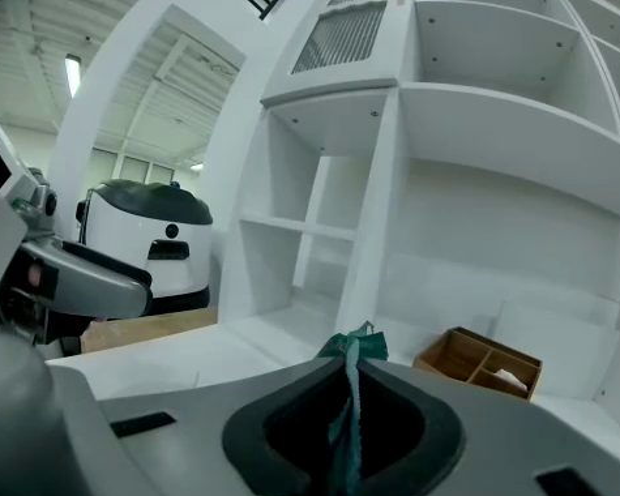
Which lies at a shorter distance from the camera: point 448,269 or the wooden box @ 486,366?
The wooden box @ 486,366.
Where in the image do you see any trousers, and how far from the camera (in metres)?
I don't see the trousers anywhere in the frame.
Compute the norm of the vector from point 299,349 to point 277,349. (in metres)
About 0.045 m.
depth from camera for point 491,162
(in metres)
About 0.314 m.
